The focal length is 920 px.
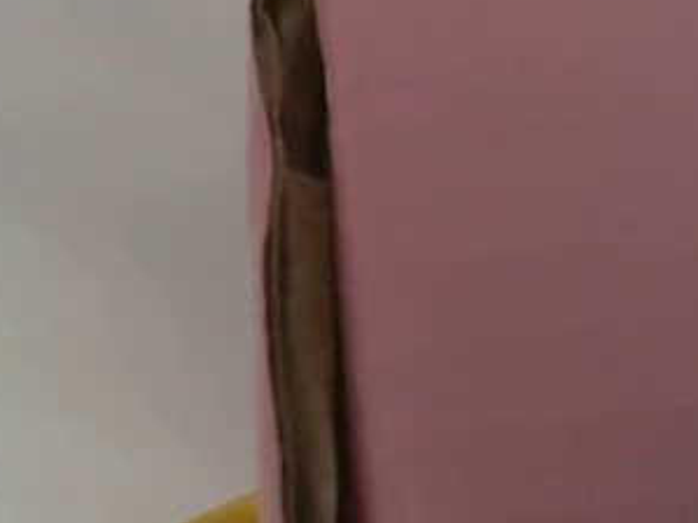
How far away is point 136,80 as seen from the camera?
11.00 inches

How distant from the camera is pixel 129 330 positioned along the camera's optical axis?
0.894 feet

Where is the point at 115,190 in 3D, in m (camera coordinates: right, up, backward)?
(-0.070, 0.022, -0.274)

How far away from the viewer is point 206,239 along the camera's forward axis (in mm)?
286

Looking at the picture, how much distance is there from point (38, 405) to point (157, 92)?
99 mm

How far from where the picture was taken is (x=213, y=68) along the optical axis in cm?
29.1

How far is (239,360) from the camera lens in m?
0.288

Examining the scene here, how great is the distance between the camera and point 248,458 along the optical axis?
287 millimetres

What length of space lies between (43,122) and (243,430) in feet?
0.363

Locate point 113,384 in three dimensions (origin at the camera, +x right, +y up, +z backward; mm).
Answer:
(-68, -35, -269)

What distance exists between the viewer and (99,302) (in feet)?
0.883

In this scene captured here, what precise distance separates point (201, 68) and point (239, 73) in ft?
0.042

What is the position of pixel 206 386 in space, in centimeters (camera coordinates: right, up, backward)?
(-4.3, -3.7, -28.2)

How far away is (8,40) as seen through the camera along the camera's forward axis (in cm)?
26.2

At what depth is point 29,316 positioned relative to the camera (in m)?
0.260
